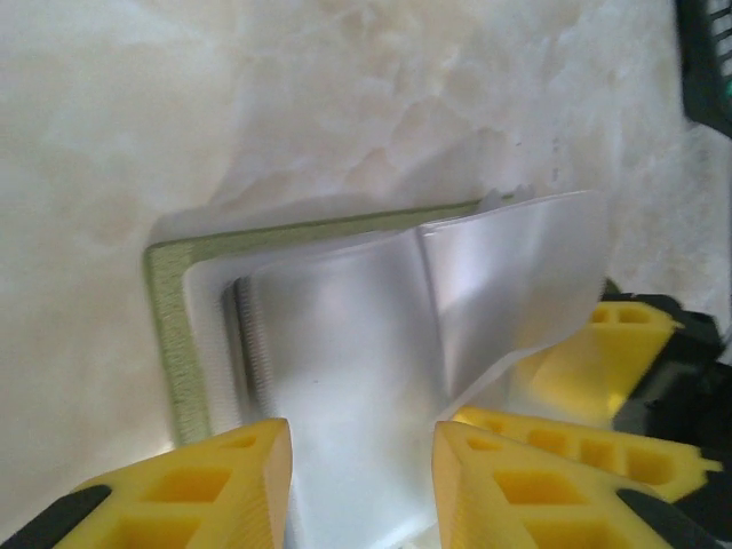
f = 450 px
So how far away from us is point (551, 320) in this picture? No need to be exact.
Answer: 17 cm
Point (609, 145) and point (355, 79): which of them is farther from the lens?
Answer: point (609, 145)
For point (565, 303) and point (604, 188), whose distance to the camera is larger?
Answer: point (604, 188)
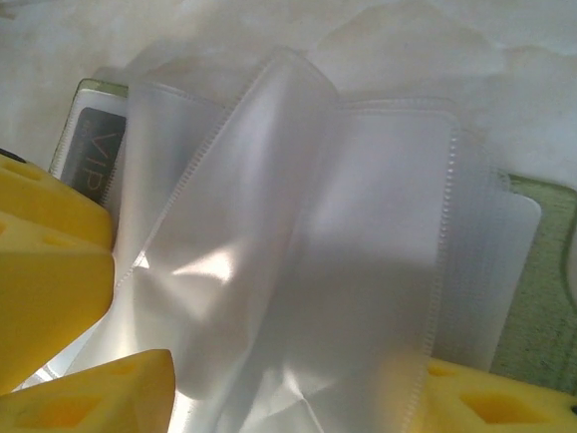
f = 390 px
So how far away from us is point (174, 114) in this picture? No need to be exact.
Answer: 12 cm
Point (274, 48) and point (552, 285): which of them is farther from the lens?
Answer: point (274, 48)
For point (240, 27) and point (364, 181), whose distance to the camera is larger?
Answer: point (240, 27)
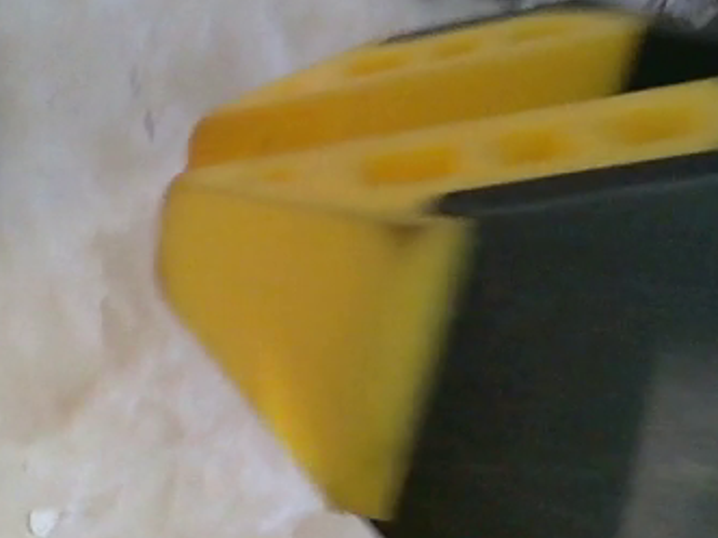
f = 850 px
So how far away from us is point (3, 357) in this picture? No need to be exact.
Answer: 21 cm
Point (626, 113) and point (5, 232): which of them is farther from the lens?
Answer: point (5, 232)
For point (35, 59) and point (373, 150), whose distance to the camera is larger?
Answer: point (35, 59)
